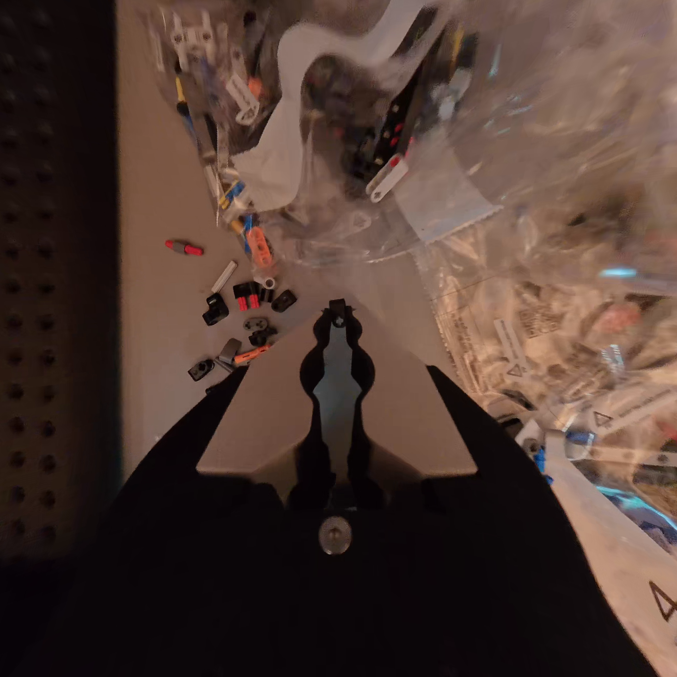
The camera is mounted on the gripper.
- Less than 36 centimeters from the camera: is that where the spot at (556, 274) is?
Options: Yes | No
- Yes
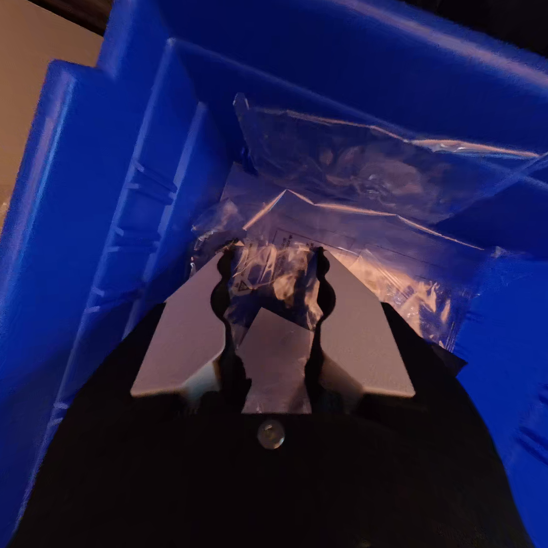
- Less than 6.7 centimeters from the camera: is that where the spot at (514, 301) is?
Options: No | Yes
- No
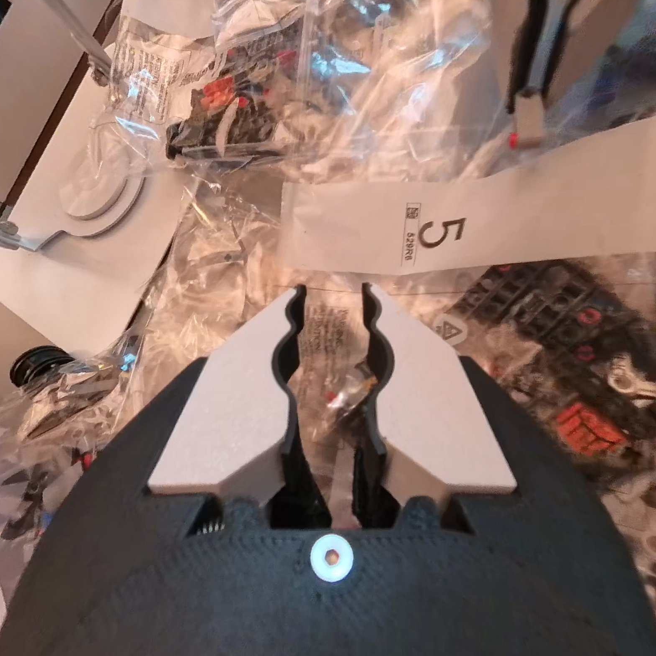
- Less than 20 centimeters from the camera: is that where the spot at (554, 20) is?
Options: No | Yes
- Yes
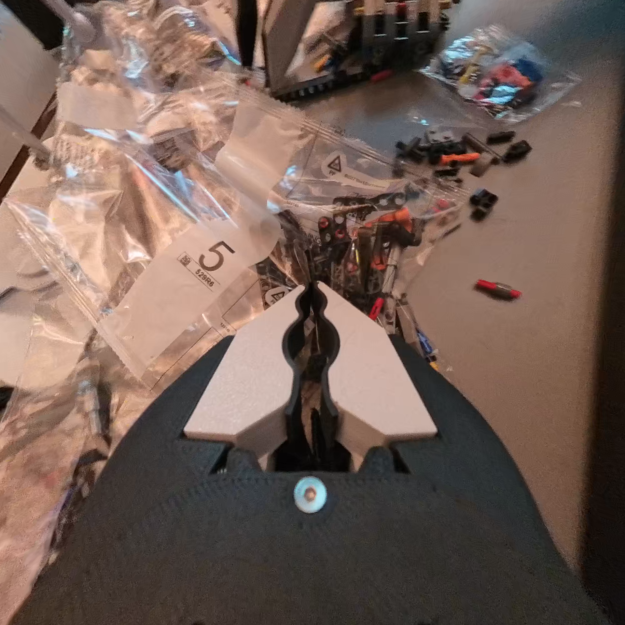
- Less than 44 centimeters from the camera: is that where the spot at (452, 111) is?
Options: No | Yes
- Yes
